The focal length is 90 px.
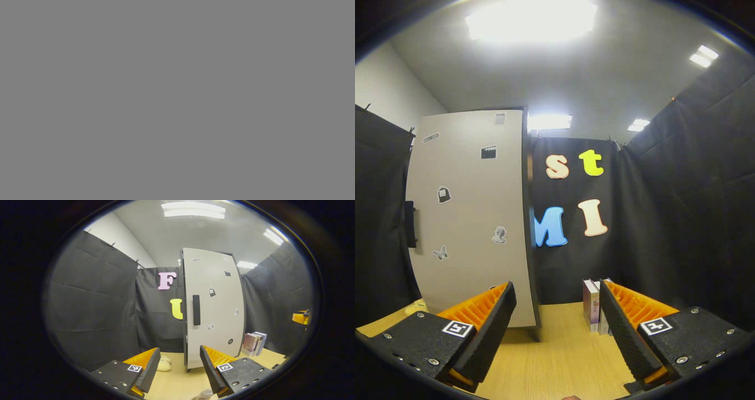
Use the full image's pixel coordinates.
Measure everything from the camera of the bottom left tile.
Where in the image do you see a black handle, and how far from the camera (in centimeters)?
[196,310], 35.2 centimeters

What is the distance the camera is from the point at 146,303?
123.4 centimetres

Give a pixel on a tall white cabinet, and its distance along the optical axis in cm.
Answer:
(213, 311), 36.5 cm

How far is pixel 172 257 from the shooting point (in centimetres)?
251.3

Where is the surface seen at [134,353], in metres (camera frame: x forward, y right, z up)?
(0.903, -0.593, -0.796)

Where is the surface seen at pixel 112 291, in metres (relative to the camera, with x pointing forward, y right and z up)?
(0.845, -0.785, 0.144)

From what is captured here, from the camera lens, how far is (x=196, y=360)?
323mm

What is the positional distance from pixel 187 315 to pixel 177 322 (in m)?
0.88

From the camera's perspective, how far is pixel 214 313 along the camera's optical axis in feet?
1.19

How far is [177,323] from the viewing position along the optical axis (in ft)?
3.91

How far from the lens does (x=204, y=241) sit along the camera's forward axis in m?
1.63

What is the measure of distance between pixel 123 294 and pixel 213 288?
43.59 inches

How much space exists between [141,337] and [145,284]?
2.991 ft

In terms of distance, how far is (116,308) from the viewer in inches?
34.47

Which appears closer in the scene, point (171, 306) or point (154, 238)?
point (171, 306)

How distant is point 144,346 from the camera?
1.07m

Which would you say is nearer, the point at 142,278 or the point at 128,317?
the point at 128,317

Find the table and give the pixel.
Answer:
[177,383]

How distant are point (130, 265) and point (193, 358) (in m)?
1.58

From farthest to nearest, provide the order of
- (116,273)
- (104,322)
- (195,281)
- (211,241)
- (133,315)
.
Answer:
1. (211,241)
2. (133,315)
3. (116,273)
4. (104,322)
5. (195,281)
